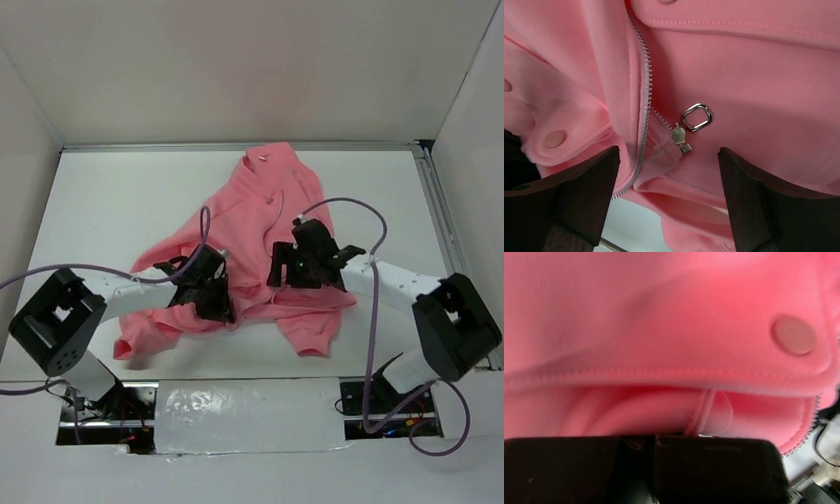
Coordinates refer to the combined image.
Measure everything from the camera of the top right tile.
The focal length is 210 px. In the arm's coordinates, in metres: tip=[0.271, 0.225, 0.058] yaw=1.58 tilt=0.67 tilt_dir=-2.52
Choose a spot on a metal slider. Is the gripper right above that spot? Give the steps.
Metal slider: at (680, 135)
Spot straight below the gripper: (668, 151)
Offset right in the picture ≈ 0.006 m
Offset up in the picture ≈ 0.010 m
Picture right, in the arm's axes = (cos(yaw), sin(yaw)) = (cos(1.58), sin(1.58)) = (-0.009, 1.000)
Picture up, in the arm's axes = (-sin(yaw), cos(yaw)) = (-1.000, -0.009)
Move = offset right * picture right + offset up * picture up = 0.006 * (-0.009, 1.000) + 0.010 * (-1.000, -0.009) = (-0.010, 0.006) m
Goal = tip + move = (0.271, 0.225) + (-0.010, 0.006) = (0.261, 0.231) m
Distance to move = sqrt((-0.010)^2 + 0.006^2) = 0.012 m
Lined up (within 0.02 m)? 0.012 < 0.02, so yes
